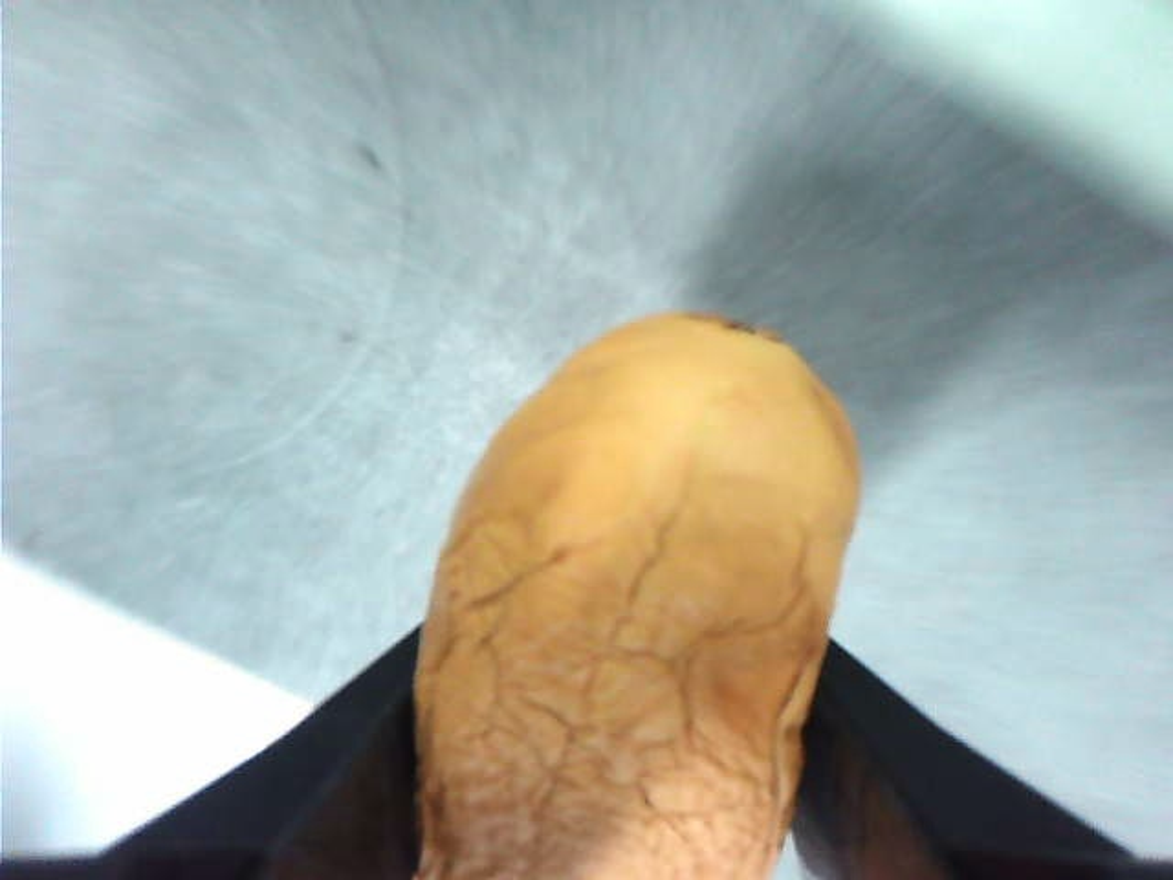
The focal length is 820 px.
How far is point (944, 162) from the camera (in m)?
0.162
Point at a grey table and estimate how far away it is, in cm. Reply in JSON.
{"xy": [277, 275], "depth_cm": 18.8}
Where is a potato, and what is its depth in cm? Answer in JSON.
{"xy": [642, 607], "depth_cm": 8.5}
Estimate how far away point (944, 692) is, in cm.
20.5
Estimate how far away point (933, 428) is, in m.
0.182
